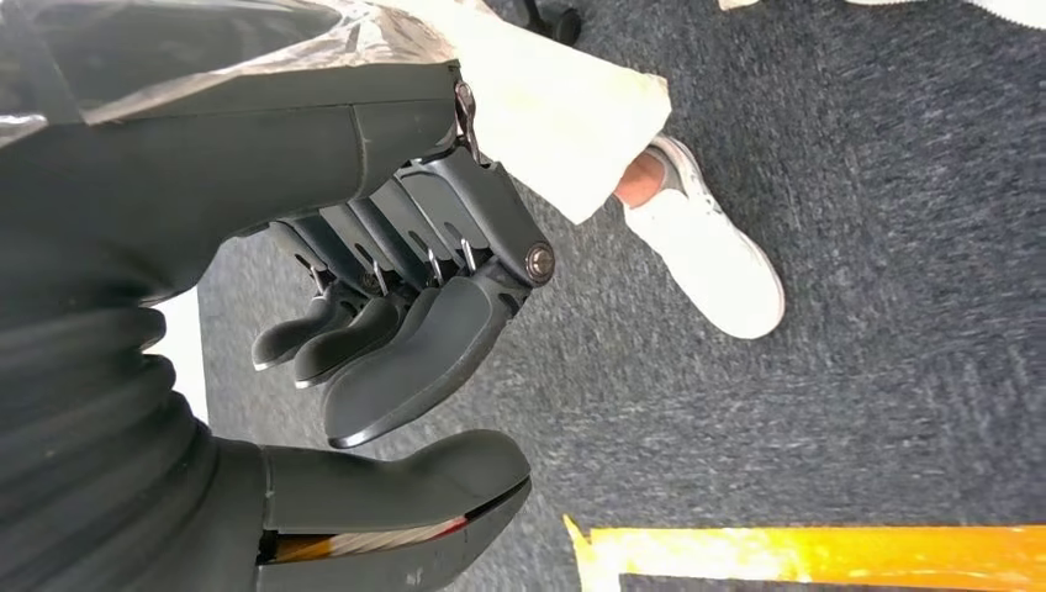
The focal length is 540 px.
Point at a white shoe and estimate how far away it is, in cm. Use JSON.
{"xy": [720, 268], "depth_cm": 60.2}
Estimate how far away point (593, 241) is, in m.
0.744
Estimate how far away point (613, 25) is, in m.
0.723
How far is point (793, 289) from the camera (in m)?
0.601
